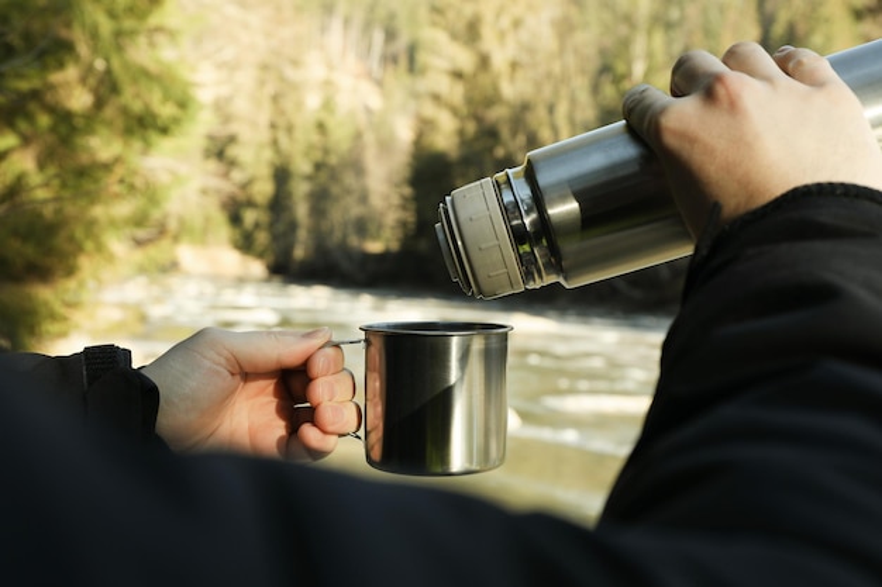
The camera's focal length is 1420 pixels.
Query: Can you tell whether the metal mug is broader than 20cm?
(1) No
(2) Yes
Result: 1
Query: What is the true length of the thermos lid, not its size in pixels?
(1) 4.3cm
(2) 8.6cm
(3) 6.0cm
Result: 3
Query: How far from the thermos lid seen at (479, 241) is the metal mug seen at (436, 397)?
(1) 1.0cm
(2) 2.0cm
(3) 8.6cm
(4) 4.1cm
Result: 3
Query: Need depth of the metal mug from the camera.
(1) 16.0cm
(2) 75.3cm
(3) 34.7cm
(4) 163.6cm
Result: 2
